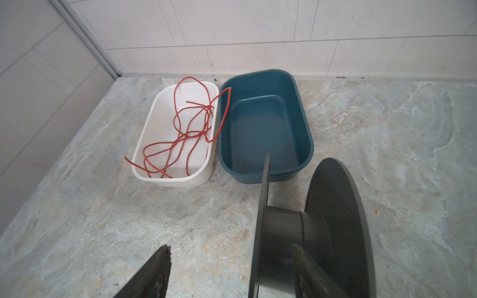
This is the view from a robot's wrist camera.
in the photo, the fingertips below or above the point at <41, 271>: above
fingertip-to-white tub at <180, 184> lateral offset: left: 3.5 inches
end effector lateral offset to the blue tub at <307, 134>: right: 5.5 inches
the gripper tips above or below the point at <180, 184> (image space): below
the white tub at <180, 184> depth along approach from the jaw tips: 8.1 inches
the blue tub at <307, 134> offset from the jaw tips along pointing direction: 8.6 inches
